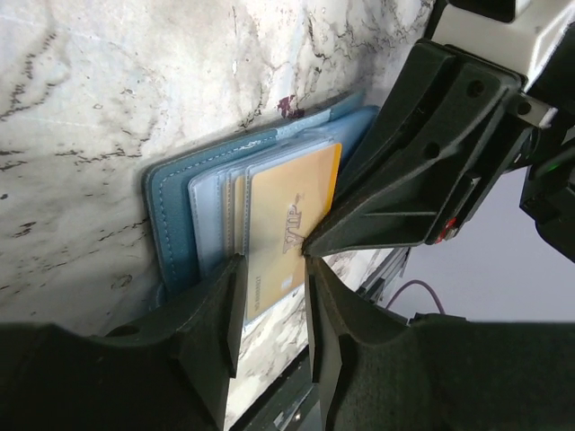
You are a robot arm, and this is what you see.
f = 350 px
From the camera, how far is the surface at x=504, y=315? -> 27.6 inches
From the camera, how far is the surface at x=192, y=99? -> 4.3 inches
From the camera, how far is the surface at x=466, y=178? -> 7.4 inches
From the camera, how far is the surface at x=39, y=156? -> 3.0 inches
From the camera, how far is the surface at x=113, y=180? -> 3.8 inches
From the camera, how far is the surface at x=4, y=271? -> 3.1 inches
